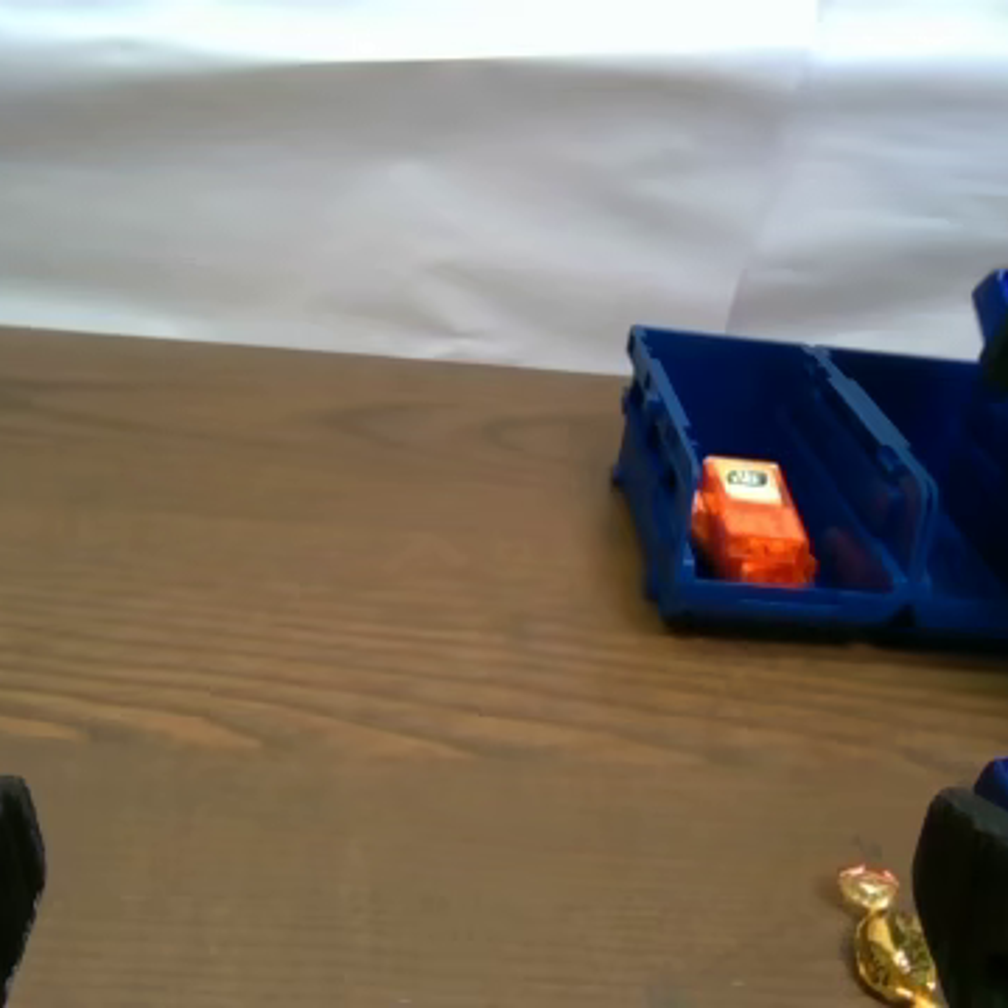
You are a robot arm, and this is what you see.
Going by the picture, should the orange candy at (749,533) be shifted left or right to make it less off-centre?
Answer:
Left
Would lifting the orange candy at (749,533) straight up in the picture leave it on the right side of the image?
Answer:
Yes
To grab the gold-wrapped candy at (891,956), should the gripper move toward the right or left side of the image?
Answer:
Right
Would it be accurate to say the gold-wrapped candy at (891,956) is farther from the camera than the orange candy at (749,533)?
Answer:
No
